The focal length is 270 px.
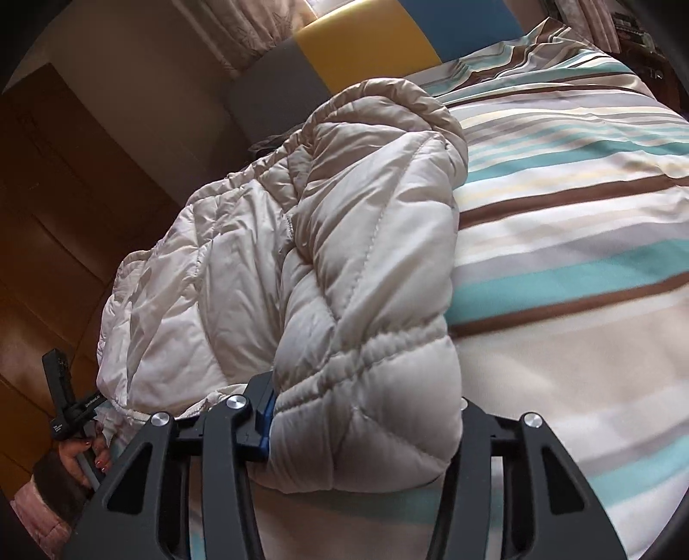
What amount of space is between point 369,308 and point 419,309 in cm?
1.4

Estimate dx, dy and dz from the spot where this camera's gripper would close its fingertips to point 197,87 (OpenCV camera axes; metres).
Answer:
(-0.785, -1.099, 0.809)

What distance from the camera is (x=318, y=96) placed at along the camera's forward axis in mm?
764

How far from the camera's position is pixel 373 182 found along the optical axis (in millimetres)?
97

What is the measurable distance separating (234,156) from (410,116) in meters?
1.516

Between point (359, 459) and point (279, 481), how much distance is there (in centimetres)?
3.2

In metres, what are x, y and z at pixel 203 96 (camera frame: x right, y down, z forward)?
(-0.757, -1.024, 0.987)

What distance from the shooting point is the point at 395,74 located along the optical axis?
26.21 inches

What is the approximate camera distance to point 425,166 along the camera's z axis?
9.7 centimetres

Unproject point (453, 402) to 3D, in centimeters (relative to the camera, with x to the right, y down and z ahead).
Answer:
(2.8, 3.0, 6.1)

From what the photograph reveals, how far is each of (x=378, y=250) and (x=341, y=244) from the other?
0.047 feet

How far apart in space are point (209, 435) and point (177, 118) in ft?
5.693

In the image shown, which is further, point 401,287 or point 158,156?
point 158,156

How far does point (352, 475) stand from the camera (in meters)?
0.062

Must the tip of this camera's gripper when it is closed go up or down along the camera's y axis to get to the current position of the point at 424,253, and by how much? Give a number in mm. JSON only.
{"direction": "up", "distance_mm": 47}

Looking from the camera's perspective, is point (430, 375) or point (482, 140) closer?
point (430, 375)

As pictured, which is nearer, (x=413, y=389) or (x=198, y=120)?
(x=413, y=389)

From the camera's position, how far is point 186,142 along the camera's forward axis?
1.224 m

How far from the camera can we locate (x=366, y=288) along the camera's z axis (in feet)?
0.249

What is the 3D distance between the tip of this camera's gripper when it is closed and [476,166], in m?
0.177

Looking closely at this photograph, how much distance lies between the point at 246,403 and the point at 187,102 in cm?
165.1

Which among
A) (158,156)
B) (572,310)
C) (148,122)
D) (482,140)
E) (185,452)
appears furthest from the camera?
(158,156)

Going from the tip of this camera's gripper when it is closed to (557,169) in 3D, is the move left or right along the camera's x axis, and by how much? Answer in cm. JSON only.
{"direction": "right", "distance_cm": 15.3}

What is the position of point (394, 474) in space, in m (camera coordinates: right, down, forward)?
(0.013, 0.050, 0.057)

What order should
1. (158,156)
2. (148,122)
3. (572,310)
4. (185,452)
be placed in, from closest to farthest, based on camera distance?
(185,452) → (572,310) → (148,122) → (158,156)

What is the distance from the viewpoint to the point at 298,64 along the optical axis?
692 millimetres

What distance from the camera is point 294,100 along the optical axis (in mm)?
787
